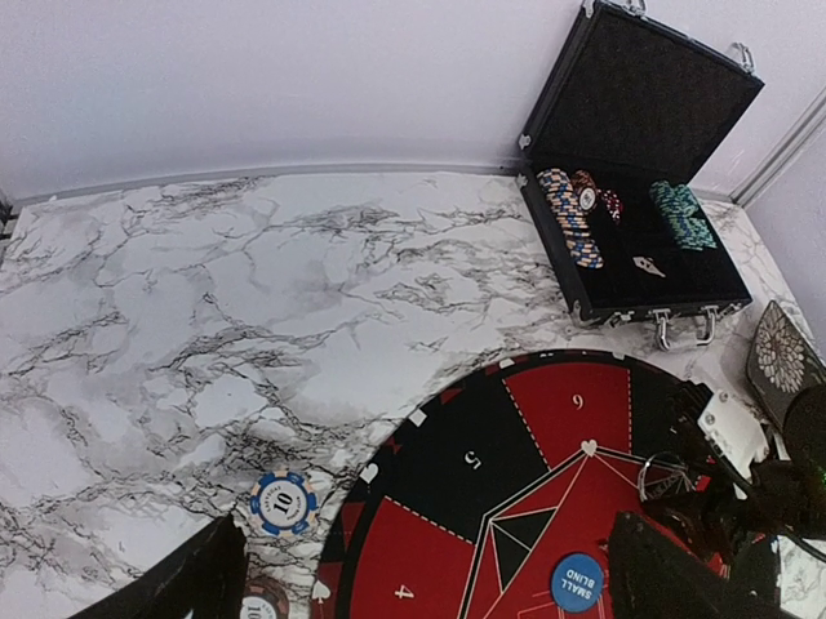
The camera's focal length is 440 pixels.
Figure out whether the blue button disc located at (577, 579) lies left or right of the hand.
right
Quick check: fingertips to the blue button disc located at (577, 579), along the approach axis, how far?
about 115 millimeters
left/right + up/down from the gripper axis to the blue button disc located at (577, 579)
right by 123 millimeters / down by 223 millimeters
